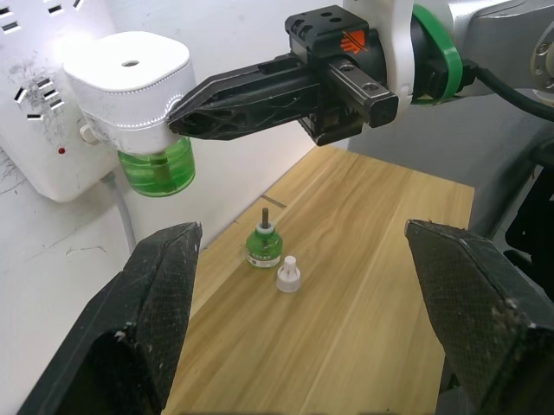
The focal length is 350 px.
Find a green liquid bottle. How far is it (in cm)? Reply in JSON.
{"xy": [157, 169], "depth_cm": 19.3}
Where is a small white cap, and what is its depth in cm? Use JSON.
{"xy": [287, 275], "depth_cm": 37.9}
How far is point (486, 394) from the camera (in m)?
0.07
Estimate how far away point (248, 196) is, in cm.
49.6
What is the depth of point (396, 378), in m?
0.31
